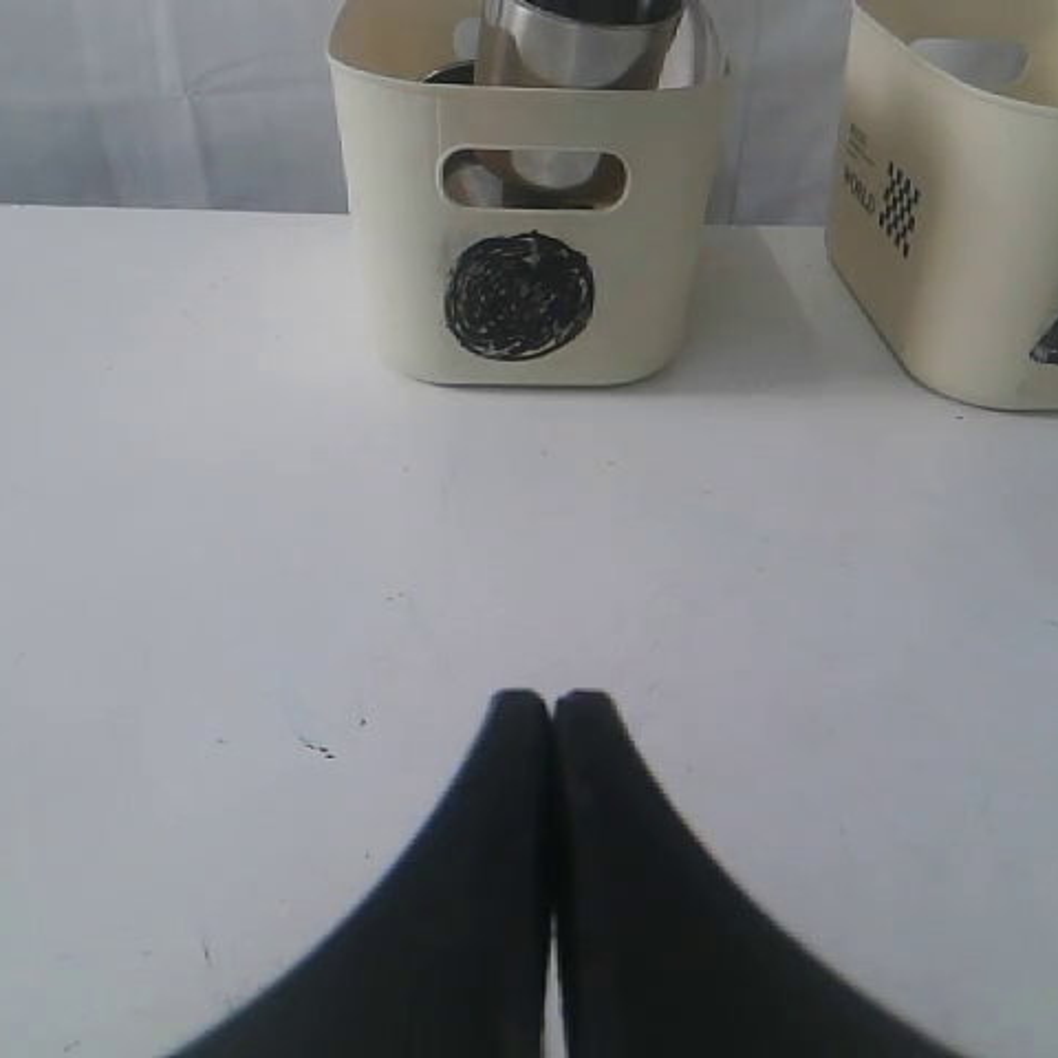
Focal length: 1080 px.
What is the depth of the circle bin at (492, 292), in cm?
46.6
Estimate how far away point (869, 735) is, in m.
0.344
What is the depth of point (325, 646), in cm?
36.7
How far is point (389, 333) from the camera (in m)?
0.507
